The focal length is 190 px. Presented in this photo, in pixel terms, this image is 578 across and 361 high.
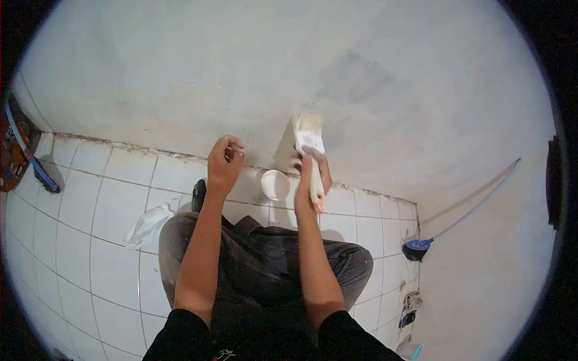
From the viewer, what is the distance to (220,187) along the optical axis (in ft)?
1.141

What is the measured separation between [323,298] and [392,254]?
2.400 feet

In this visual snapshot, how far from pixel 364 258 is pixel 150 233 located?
631 mm

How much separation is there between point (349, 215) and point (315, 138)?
19.54 inches

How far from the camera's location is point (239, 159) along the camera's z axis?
14.31 inches

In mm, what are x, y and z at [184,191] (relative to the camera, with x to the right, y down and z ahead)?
(-292, 29, 525)

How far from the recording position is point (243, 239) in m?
0.470

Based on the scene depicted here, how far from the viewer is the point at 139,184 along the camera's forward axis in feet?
1.539

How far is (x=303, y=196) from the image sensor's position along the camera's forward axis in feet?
1.128

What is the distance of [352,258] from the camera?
46.1cm

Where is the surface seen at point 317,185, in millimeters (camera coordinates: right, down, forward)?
(70, 6, 333)

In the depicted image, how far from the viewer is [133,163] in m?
0.470

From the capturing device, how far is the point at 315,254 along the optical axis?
343 mm

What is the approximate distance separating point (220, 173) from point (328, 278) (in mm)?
299

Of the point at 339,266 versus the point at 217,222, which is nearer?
the point at 217,222

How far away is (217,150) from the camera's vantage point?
1.154 feet

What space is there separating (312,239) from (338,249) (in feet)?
0.613

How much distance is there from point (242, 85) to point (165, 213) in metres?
0.409

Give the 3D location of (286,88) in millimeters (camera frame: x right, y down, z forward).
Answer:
(15, -183, 329)

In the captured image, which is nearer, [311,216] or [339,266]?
[311,216]
